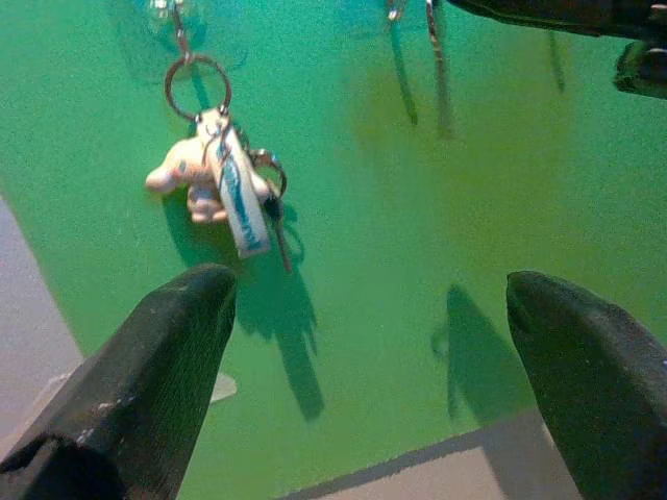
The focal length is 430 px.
camera to point column 384, row 145 distance pls
[1] 0.20 m
[2] 0.33 m
Answer: 1
At what distance from the camera does point column 130, row 247 appear?
[1] 0.32 m
[2] 0.19 m
Answer: 2
Depth to point column 267, row 131, please.
[1] 0.05 m
[2] 0.12 m
[3] 0.08 m
[4] 0.19 m
Answer: 4
Is point column 181, row 306 located more distant from the camera compared to point column 622, row 71?
[1] No
[2] Yes
Answer: 1
How far into the scene is point column 23, row 308, counting from the camera?
[1] 0.19 m
[2] 0.05 m
[3] 0.10 m
Answer: 1
Need depth of point column 66, row 285 from the camera.
[1] 0.68 m
[2] 0.36 m
[3] 0.19 m
[4] 1.27 m
Answer: 3
